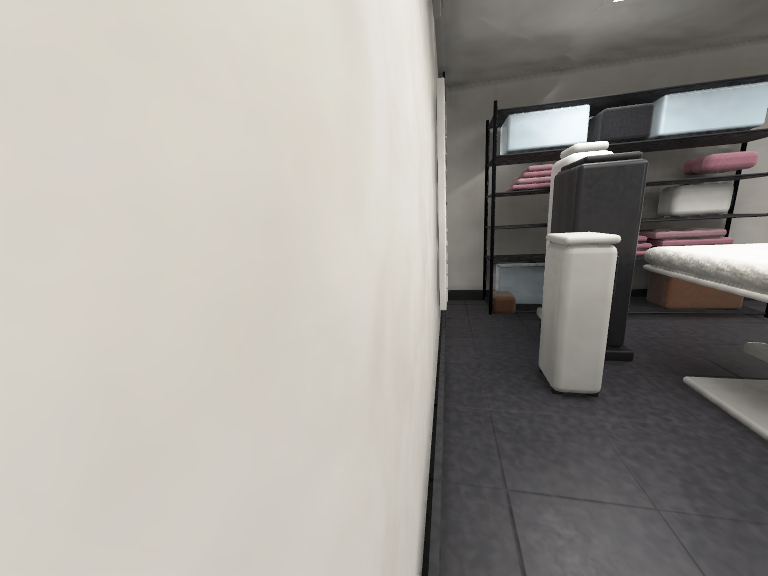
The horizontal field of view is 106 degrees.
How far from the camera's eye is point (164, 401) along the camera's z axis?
0.099 meters

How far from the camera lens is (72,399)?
75 millimetres

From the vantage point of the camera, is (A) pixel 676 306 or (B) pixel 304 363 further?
(A) pixel 676 306

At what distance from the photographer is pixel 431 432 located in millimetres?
1553

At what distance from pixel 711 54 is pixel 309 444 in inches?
201.61

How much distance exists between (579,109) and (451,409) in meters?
3.074

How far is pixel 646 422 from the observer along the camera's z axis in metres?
1.581

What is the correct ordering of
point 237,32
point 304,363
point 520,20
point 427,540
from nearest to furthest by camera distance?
point 237,32, point 304,363, point 427,540, point 520,20

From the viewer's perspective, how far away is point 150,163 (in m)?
0.095

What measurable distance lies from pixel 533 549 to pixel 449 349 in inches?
63.55

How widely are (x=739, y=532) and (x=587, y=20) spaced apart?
348.7 centimetres

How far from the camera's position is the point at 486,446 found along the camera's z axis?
4.864 feet

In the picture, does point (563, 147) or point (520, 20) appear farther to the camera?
point (563, 147)

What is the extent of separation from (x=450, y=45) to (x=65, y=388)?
11.711ft

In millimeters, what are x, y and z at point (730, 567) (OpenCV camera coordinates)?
(1112, 897, 936)

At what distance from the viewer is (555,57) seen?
3047 mm

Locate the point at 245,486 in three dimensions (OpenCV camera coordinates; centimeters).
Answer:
(-6.6, 9.4, 13.8)

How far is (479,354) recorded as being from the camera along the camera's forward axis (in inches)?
96.99

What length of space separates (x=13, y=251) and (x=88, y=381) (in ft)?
0.118

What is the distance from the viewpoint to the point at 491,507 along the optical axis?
3.848 ft

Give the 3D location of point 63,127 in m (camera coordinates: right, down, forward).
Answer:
(-0.081, -0.041, 0.074)

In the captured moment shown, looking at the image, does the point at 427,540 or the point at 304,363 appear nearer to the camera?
the point at 304,363

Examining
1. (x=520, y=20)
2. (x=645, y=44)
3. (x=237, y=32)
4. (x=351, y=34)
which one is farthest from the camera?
(x=645, y=44)
